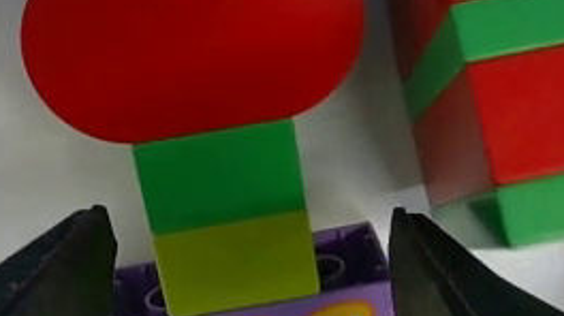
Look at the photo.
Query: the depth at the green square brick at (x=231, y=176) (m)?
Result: 0.163
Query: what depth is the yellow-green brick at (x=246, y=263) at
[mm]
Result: 168
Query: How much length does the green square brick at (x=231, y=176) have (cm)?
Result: 3.1
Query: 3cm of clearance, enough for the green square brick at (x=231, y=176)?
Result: Yes
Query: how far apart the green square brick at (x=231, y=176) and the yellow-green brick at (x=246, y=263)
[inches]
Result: 0.7
